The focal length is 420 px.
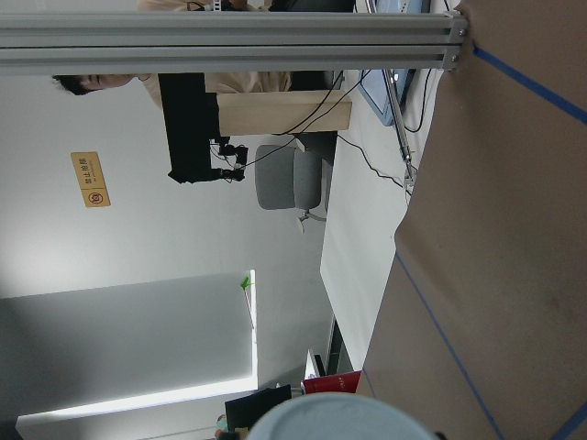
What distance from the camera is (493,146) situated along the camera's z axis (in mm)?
512

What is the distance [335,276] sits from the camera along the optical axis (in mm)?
1595

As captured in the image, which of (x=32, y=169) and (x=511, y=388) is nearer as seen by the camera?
(x=511, y=388)

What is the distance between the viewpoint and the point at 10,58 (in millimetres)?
445

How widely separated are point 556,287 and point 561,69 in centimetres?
21.8

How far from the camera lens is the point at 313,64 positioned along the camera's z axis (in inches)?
20.56

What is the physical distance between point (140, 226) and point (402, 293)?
8.074ft

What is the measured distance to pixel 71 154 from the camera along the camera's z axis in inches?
99.22

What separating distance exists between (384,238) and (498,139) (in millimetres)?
634

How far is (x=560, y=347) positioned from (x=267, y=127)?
998 millimetres

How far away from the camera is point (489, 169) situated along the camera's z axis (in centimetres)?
52.6

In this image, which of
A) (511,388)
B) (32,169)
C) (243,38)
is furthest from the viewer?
(32,169)

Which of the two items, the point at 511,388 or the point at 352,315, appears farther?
the point at 352,315

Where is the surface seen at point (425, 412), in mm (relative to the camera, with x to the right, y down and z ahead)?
(234, 347, 759)

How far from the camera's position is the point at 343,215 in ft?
4.709

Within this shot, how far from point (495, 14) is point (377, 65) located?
14.3 centimetres

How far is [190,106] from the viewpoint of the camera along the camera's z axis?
1187 millimetres

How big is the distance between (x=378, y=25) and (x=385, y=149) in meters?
0.573

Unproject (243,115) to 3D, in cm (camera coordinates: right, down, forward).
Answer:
(-14.8, -29.8, 123.1)

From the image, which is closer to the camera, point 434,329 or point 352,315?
point 434,329

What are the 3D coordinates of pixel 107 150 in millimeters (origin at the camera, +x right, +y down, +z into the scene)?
(-1123, -408, 2551)

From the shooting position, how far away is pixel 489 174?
1.729 ft

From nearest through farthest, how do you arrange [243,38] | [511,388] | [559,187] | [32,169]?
[559,187] → [243,38] → [511,388] → [32,169]
